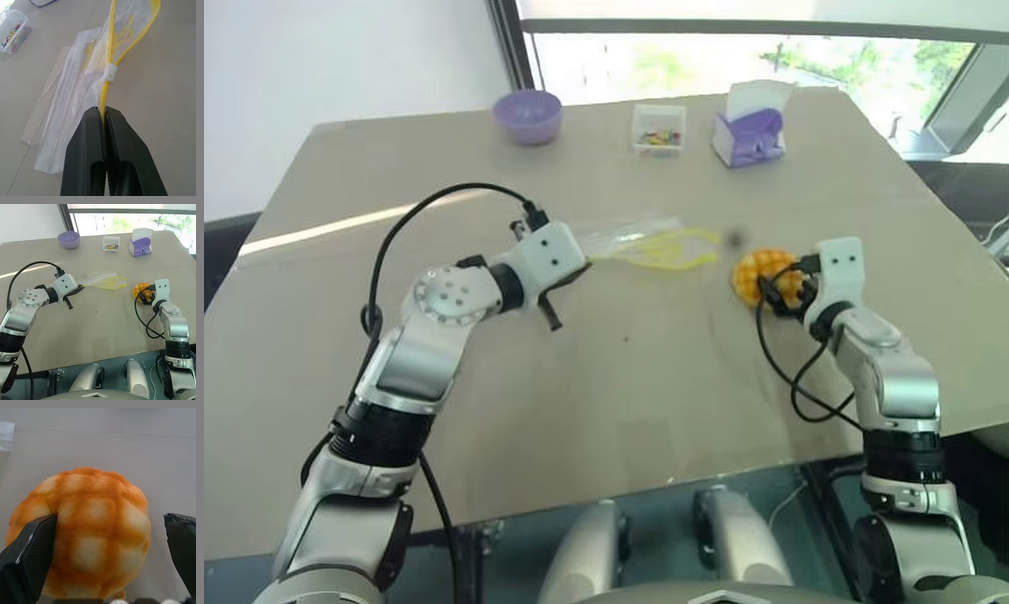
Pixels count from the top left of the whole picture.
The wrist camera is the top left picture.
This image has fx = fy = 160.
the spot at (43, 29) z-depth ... 35.5 centimetres
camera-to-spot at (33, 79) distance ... 28.4 centimetres
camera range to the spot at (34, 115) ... 23.8 centimetres
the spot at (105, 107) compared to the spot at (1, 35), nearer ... the spot at (105, 107)
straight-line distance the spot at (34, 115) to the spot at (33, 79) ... 7.9 centimetres
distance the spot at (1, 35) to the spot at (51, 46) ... 19.6 centimetres
